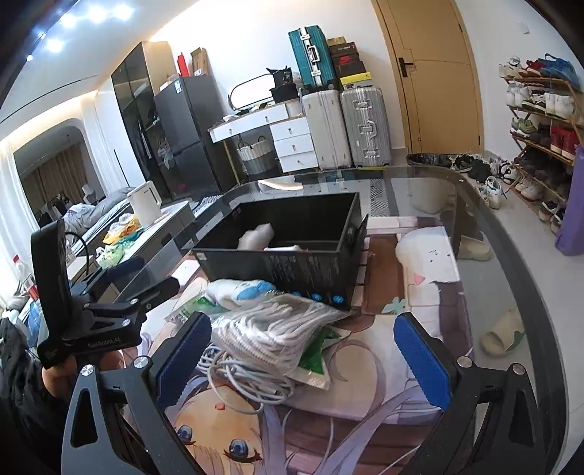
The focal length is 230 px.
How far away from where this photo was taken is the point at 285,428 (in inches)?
5.26

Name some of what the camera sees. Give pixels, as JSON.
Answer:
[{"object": "bagged white rope", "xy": [277, 332]}]

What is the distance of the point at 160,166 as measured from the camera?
91.32 inches

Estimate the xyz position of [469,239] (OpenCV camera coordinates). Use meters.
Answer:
(0.233, -0.018, 0.250)

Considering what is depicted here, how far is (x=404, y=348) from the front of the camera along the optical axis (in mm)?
93

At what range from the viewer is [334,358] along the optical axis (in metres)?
0.18

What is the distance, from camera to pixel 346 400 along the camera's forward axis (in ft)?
0.47

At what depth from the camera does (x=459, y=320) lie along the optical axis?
0.17 metres

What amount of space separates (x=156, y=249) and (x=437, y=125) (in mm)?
2562

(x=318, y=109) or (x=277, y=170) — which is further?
(x=277, y=170)

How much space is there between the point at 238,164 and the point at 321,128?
3.532 feet

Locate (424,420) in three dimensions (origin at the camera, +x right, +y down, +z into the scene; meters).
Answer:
(0.089, 0.122, 0.111)

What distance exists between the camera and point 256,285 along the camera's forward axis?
19.8cm

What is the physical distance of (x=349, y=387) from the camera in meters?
0.15

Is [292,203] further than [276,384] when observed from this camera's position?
Yes

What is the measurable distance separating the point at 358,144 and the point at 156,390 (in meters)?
1.94

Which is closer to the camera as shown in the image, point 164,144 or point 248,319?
point 248,319

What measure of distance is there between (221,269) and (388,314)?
185 millimetres
